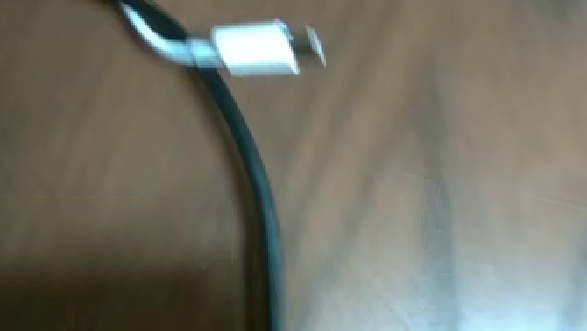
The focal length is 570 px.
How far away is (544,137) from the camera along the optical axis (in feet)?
0.545

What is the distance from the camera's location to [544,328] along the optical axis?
0.153 meters

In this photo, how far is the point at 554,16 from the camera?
176mm

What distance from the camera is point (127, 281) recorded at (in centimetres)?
13.7

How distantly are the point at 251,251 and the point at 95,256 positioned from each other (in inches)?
1.51

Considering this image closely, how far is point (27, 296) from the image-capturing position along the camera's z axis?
0.434 feet

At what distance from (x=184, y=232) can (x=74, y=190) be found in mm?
29

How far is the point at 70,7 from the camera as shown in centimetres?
15.0

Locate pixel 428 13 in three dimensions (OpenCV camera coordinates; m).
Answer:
(0.039, -0.045, 0.169)

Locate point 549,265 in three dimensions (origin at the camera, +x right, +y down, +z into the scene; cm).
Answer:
(7.0, 2.7, 15.8)

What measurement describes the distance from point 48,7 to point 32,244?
62 millimetres

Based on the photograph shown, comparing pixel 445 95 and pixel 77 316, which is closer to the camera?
pixel 77 316

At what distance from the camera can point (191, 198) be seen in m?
0.144

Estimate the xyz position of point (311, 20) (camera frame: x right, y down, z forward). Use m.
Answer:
(0.005, -0.041, 0.161)

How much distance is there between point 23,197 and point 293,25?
84mm

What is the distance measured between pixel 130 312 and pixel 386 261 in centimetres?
6.6

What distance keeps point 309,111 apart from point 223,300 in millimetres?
55

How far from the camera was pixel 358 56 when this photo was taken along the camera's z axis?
16.1 cm

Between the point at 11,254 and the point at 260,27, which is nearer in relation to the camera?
the point at 11,254

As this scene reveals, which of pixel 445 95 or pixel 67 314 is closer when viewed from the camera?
pixel 67 314

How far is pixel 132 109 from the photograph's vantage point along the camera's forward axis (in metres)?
0.147
